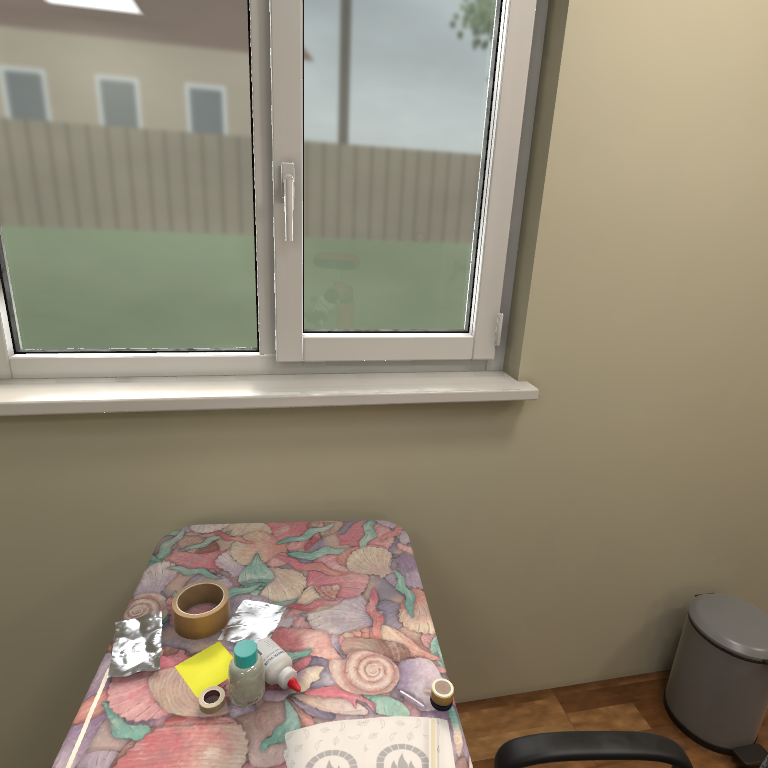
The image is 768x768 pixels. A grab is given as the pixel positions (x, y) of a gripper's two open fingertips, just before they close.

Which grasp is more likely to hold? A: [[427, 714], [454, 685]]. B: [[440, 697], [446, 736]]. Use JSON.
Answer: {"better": "A", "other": "finger_hits_object"}

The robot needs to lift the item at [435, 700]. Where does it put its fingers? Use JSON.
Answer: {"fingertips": [[423, 695], [459, 703]]}

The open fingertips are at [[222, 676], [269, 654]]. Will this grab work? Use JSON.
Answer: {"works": true}

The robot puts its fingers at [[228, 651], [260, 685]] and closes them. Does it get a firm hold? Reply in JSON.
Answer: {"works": true}

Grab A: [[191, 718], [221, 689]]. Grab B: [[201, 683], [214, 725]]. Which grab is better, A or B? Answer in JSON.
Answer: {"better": "B", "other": "blocked"}

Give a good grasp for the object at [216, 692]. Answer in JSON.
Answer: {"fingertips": [[207, 679], [210, 728]]}

